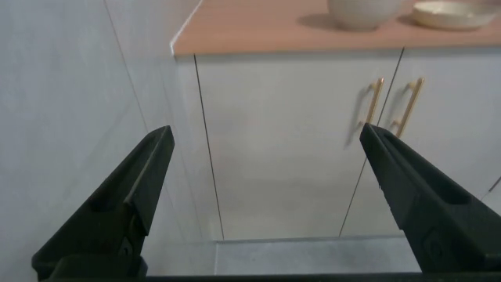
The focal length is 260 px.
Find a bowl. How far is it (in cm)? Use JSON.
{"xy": [364, 12], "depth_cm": 43.5}
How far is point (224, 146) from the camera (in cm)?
58.8
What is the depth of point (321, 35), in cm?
45.1
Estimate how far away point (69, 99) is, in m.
0.19
